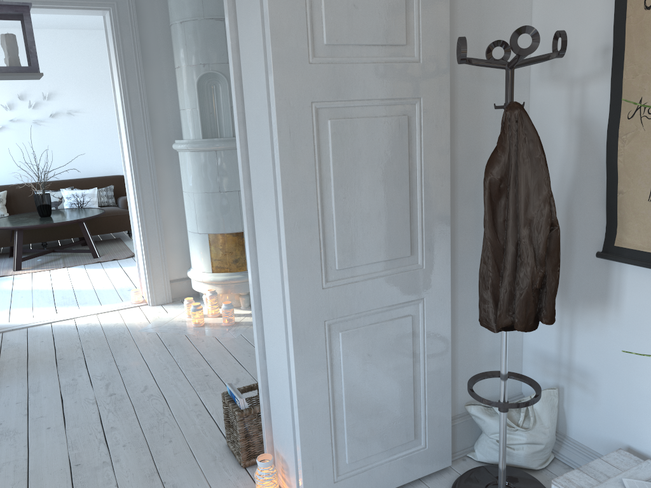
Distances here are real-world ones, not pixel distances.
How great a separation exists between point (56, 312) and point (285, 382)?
11.1ft

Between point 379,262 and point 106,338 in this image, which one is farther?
point 106,338

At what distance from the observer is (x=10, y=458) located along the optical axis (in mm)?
2596

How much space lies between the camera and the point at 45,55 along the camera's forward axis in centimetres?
751

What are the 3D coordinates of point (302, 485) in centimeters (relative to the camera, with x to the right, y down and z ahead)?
(-8, 82, 199)

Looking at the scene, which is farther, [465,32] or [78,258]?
[78,258]

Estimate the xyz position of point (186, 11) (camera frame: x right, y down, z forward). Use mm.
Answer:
(-992, -1738, 4026)

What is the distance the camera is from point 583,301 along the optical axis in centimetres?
218

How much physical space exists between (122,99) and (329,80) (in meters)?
3.11

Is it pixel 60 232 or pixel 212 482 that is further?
pixel 60 232

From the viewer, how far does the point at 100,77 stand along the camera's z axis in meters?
7.85

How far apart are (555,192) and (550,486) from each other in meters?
1.15

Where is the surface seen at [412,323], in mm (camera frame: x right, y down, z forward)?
(321, 257, 2087)

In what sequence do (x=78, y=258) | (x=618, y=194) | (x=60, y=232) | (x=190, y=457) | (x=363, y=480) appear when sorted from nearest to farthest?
(x=618, y=194) < (x=363, y=480) < (x=190, y=457) < (x=78, y=258) < (x=60, y=232)

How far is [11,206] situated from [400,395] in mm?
6945

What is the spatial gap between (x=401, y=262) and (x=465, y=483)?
0.90 meters

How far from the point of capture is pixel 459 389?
2378 mm

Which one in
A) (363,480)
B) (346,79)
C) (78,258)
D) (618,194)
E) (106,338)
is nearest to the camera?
(346,79)

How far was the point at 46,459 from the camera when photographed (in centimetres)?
256

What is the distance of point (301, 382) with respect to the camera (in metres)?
1.91

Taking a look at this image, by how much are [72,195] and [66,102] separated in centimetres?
134

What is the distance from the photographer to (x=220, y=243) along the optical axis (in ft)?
14.2

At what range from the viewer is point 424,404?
219cm
